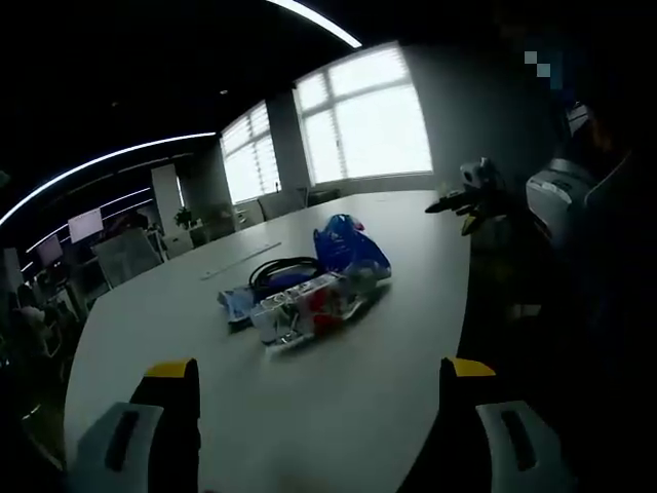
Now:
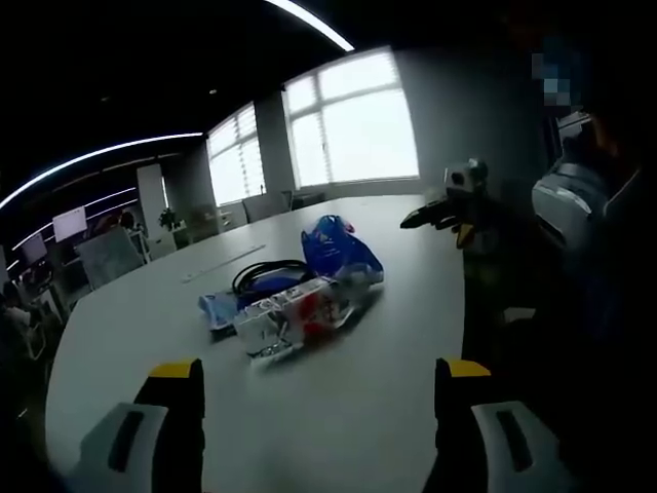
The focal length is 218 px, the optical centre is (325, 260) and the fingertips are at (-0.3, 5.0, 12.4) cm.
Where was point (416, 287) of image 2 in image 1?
[422, 282]
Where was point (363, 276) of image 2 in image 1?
[371, 272]
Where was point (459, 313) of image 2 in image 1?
[461, 307]
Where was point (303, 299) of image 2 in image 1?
[313, 293]
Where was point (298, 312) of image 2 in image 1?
[308, 305]
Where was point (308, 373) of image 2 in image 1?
[317, 360]
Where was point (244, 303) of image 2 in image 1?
[260, 297]
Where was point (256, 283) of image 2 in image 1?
[271, 279]
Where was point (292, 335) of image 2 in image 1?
[303, 326]
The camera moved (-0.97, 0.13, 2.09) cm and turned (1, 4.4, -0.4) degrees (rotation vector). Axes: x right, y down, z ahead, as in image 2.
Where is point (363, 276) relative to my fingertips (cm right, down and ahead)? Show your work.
Match in image 1: (371, 272)
Lens distortion: small
Without the rotation = (371, 272) rotated by (-1, -4.4, 0.4) degrees = (354, 276)
Parallax in x = 354 - 363 = -9 px, too small to triangulate
Estimated depth ≈ 28.8 cm
Right of the camera ≈ 5.2 cm
Down from the camera ≈ 2.2 cm
From the fingertips = (right, down, depth) - fingertips = (5.2, 2.2, 28.8) - (-0.3, 5.0, 12.4) = (5.5, -2.8, 16.4) cm
If I closed now, would that point be between the fingertips? no
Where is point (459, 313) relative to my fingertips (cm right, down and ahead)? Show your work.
Match in image 1: (461, 307)
Lens distortion: noticeable, but triangulation still works here
Without the rotation = (461, 307) rotated by (-1, -4.4, 0.4) degrees = (439, 310)
Parallax in x = 439 - 459 = -20 px
Pixels from centre = 439 - 325 = 114 px
Depth = (focal length * move right - pixels from centre * move ahead) / parallax = (218 * (-0.97) - 114 * 2.09) / (-20) = (-211.46 - 238.26) / (-20) = -449.72 / (-20) = 22.5 cm
Right of the camera ≈ 16.5 cm
Down from the camera ≈ 6.5 cm
From the fingertips = (right, down, depth) - fingertips = (16.5, 6.5, 22.5) - (-0.3, 5.0, 12.4) = (16.8, 1.5, 10.1) cm
If I closed now, would that point be between the fingertips? no
